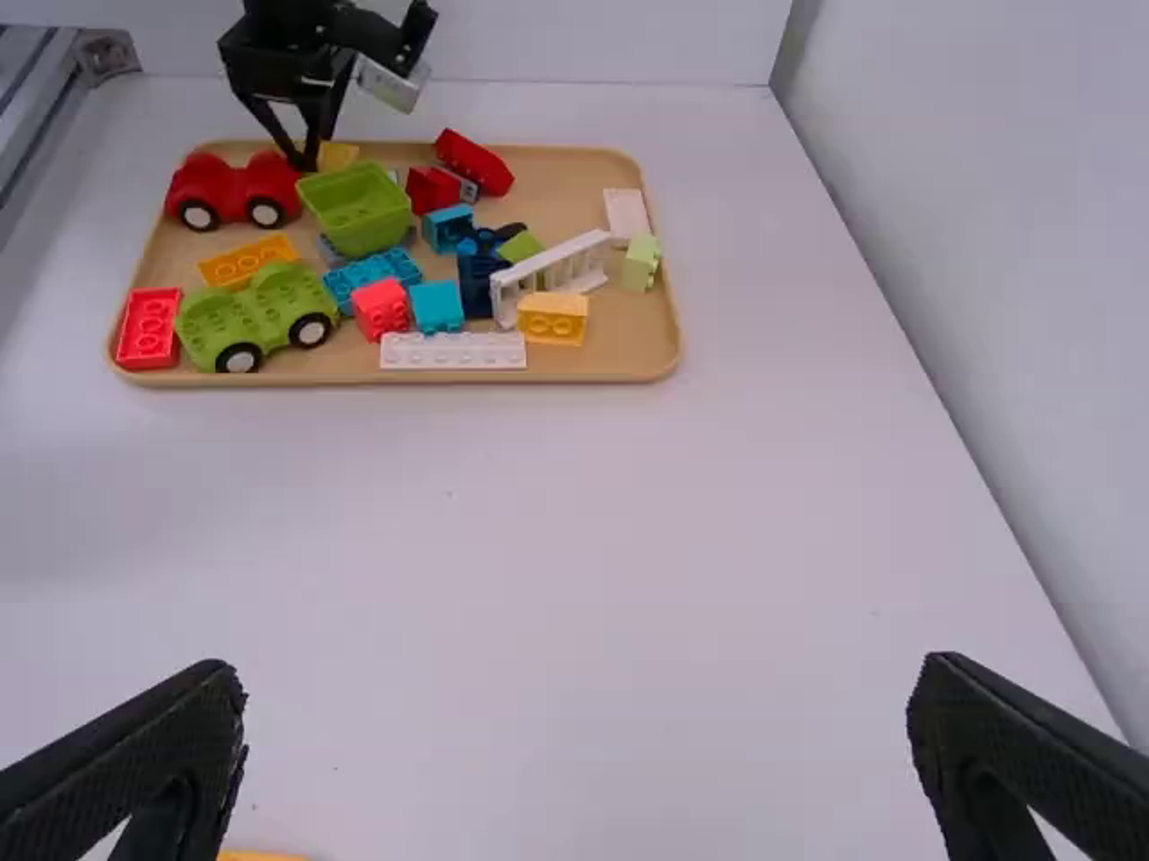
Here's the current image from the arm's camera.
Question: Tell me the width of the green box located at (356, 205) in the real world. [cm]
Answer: 6.5 centimetres

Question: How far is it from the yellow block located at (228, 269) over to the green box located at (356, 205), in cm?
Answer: 10.5 centimetres

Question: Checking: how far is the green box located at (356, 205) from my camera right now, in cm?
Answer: 52.5 centimetres

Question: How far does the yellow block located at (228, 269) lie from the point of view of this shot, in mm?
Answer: 480 millimetres

